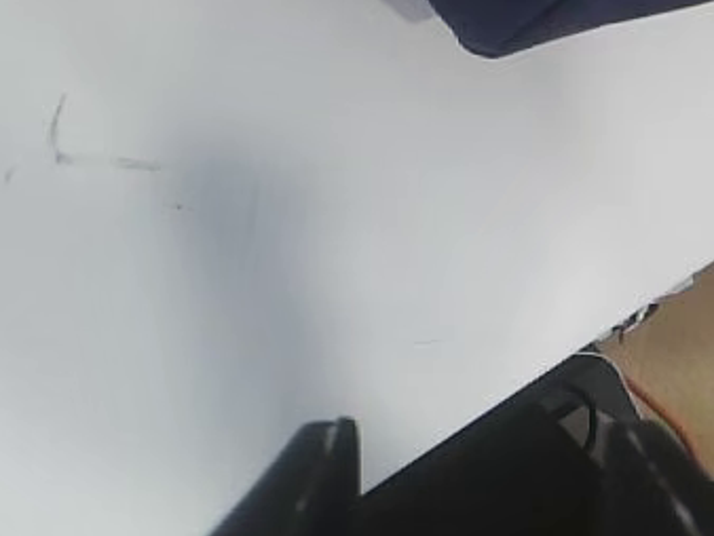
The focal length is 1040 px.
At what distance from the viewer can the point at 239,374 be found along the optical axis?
34.2 cm

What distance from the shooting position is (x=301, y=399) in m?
0.35

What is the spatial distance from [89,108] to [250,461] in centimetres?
12.4

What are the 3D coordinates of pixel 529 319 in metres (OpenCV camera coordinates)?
(0.062, 0.019, 0.372)

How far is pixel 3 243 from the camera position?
31.9 cm

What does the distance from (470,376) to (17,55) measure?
0.586 feet

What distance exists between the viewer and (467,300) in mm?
362

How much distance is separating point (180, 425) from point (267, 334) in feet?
0.13

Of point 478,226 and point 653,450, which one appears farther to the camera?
point 478,226

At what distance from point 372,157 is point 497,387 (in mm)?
95

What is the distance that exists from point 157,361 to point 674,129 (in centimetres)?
20.6

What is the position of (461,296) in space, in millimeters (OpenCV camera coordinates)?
(37, 10, 362)

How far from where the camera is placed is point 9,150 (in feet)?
1.03

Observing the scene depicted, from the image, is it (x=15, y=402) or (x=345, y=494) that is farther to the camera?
(x=15, y=402)

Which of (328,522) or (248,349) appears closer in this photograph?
(328,522)

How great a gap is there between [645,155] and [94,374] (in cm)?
20.9

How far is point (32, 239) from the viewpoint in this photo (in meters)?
0.32

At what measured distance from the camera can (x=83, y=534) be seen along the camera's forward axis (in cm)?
34.4

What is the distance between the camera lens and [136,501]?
13.61 inches

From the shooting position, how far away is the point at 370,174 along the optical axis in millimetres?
348

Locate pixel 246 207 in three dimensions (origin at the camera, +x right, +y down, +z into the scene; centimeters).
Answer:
(-3.5, -1.9, 33.6)
